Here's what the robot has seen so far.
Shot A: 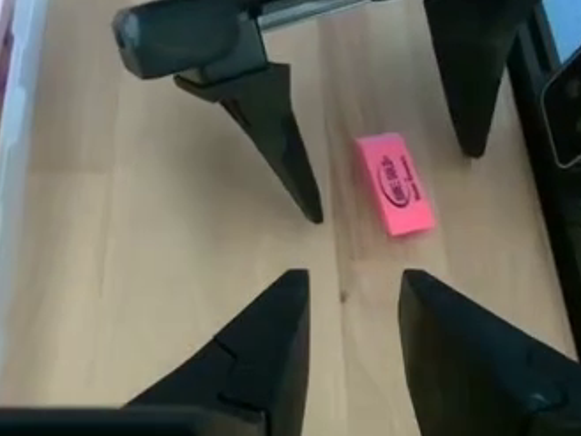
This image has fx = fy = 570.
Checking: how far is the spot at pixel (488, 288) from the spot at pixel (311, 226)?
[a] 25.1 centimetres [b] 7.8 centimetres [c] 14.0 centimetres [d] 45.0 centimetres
b
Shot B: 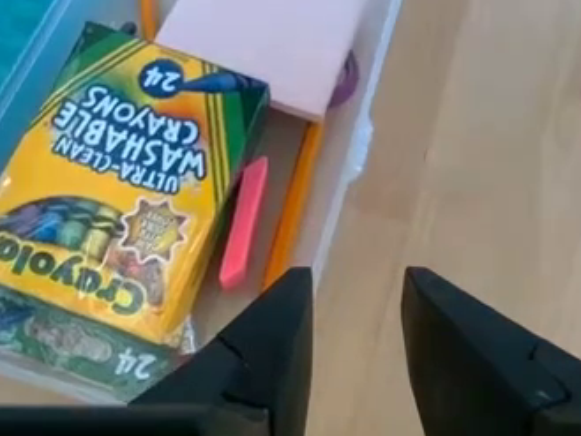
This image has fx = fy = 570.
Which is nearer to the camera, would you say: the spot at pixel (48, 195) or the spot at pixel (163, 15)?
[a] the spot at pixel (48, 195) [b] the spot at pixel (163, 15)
a
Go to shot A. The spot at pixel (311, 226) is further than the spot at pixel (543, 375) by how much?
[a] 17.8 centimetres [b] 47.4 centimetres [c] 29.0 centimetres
a
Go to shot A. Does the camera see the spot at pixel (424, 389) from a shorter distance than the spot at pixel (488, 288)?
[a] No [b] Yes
b
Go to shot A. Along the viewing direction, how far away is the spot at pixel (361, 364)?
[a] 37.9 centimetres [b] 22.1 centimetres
b
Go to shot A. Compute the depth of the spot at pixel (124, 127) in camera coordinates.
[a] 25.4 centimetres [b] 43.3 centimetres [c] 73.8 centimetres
a
